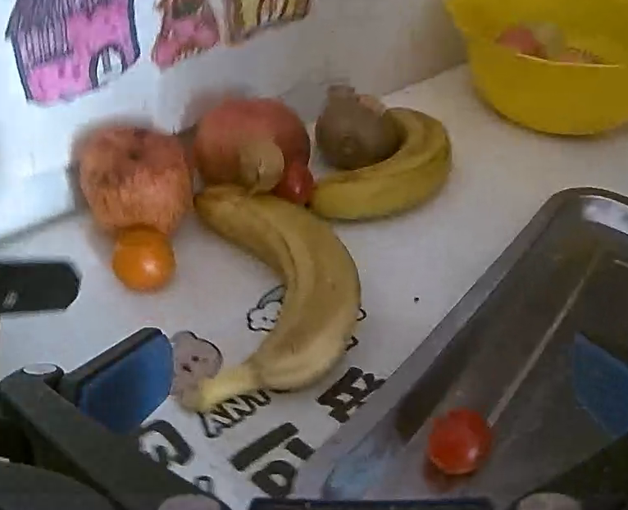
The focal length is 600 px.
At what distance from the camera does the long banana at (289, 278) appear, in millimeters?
Approximately 289 mm.
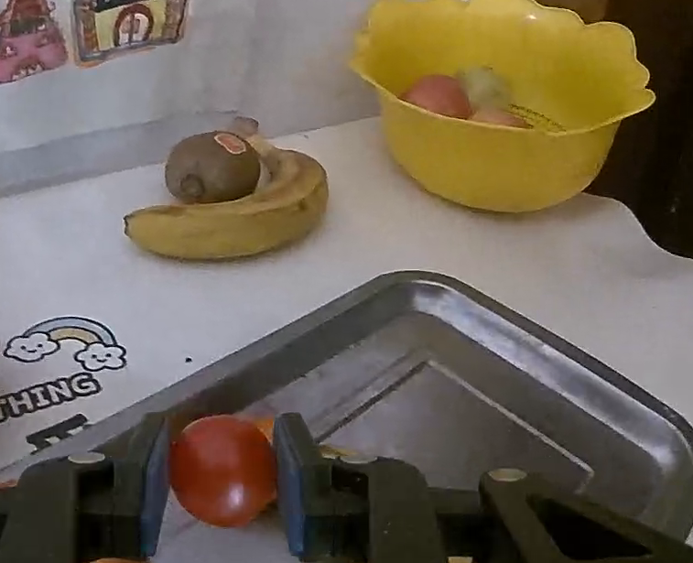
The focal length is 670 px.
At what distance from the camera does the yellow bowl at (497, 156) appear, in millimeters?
Approximately 408 mm.
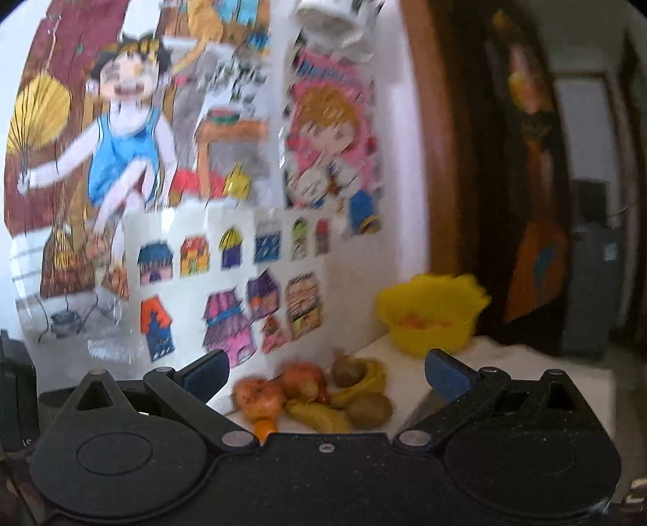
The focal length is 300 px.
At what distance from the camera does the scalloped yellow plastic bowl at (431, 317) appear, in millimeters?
Approximately 630 mm.
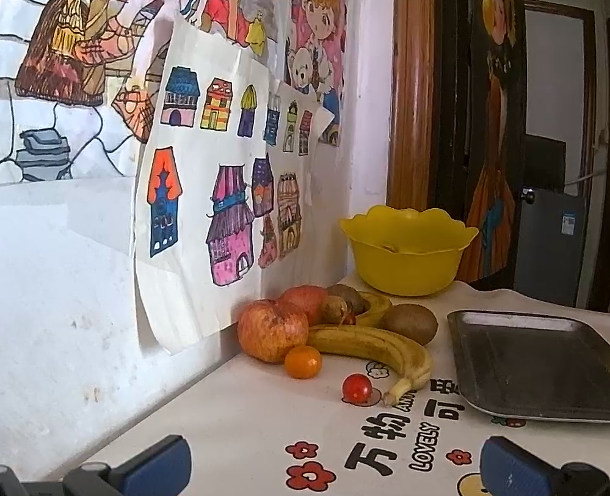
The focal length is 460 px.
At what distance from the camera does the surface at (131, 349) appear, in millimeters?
Approximately 302 mm.
